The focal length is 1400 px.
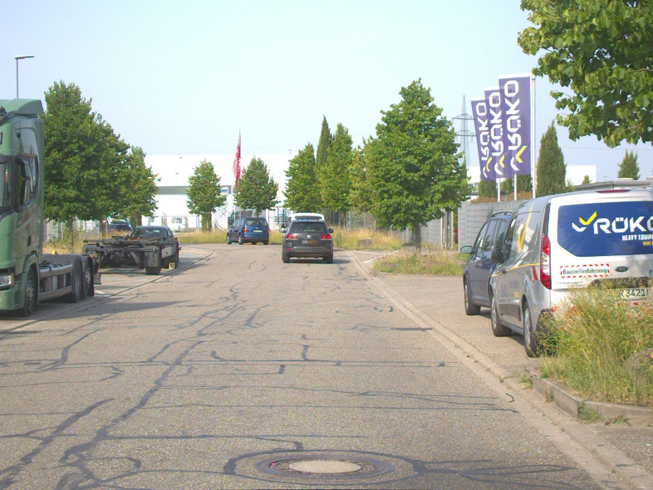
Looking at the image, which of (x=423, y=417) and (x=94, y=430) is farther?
(x=423, y=417)

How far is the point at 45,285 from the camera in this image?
24938 mm

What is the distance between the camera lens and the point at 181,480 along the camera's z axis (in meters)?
8.20

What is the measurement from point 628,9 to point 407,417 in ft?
13.3

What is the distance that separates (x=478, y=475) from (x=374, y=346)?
9.14 metres

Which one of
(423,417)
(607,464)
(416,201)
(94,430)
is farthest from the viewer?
(416,201)

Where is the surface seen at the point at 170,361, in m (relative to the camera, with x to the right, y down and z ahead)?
(-1.72, 1.28, 15.43)

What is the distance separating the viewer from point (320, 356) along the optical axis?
16.1 metres

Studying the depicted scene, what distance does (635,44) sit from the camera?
10.7 meters

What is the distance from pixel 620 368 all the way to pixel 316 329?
998cm

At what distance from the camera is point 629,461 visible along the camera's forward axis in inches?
344

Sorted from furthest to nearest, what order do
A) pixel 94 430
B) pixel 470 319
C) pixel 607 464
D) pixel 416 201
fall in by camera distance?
pixel 416 201 → pixel 470 319 → pixel 94 430 → pixel 607 464

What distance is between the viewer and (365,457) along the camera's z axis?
9083 millimetres

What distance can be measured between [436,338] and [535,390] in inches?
261

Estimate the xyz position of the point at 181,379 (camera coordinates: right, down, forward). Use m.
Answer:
(-1.39, 1.29, 13.40)

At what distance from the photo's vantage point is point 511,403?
11906mm

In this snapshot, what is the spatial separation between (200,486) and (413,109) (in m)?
36.1

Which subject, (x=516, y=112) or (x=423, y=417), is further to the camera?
(x=516, y=112)

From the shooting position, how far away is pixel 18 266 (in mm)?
23446

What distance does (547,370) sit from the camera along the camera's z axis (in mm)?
12541

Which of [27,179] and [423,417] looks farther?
[27,179]

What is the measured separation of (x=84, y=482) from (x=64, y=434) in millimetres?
2105

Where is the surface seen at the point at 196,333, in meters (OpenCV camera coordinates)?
(-1.81, 1.23, 19.50)
